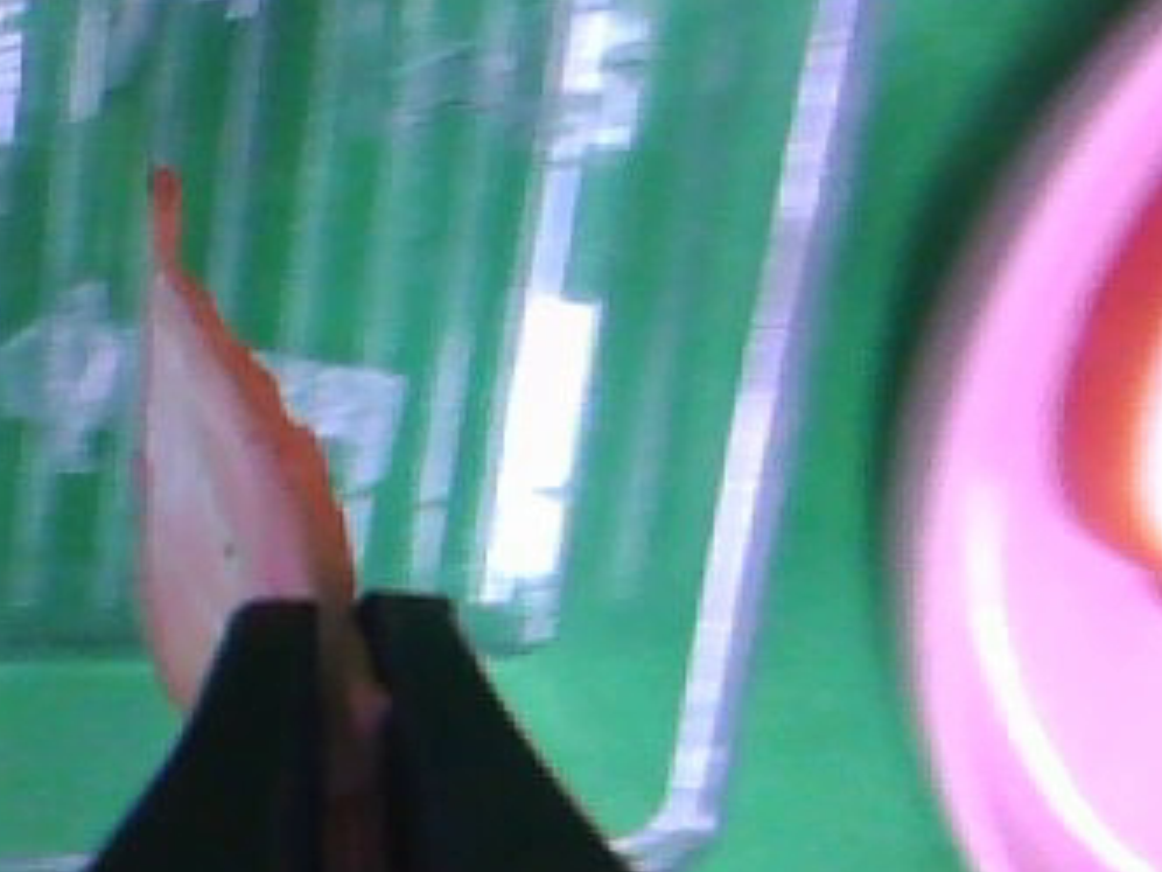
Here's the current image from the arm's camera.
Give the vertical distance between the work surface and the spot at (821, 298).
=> It's 0.0 cm up.
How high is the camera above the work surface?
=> The camera is at 22.6 cm.
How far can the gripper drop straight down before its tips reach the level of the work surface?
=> I'd estimate 11.7 cm.
